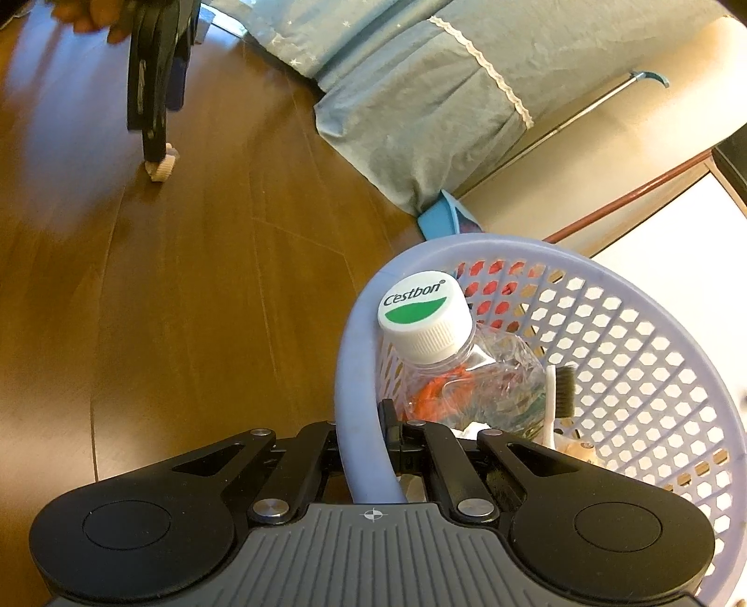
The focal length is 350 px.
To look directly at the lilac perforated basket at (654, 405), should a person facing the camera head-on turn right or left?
Left.
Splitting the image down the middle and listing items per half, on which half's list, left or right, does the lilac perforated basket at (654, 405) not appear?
Left.
